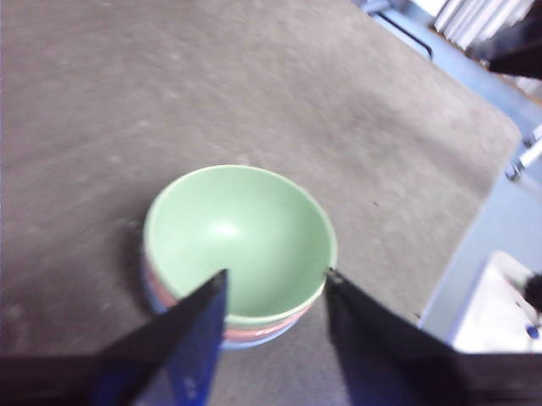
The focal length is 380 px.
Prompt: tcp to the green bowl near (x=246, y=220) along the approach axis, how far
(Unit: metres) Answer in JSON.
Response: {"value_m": 0.191}

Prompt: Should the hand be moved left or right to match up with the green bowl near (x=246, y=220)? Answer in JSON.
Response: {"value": "left"}

